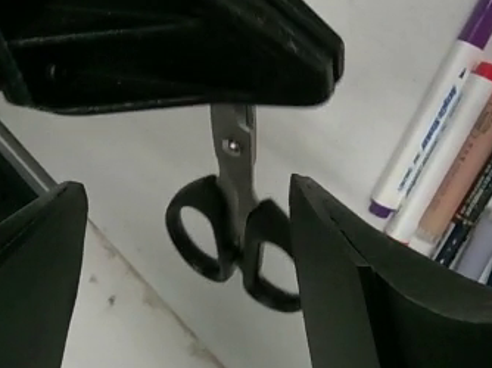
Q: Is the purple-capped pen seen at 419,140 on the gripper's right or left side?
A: right
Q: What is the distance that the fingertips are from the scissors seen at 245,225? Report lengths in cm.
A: 6.0 cm
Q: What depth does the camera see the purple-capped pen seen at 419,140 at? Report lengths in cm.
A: 27.5 cm
